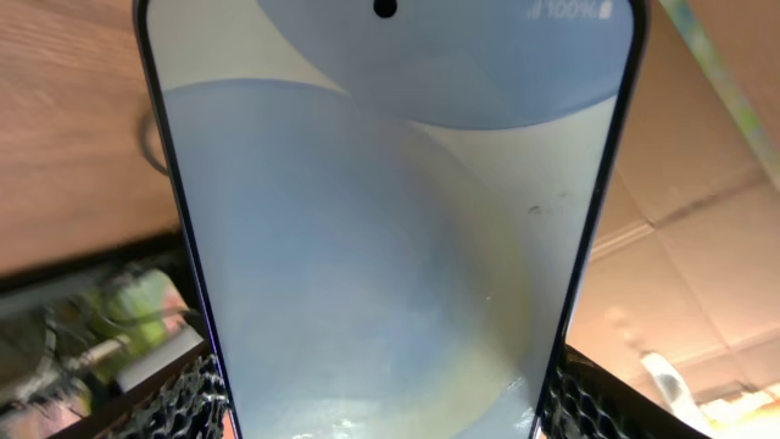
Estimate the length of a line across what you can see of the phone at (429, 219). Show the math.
Physical span ~ 7.5 cm
Opposite edges: (182, 219), (596, 219)
Span in the image = 596 - 182 = 414 px
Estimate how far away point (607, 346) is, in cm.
90.0
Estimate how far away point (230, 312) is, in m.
0.080
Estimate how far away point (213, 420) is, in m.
0.085
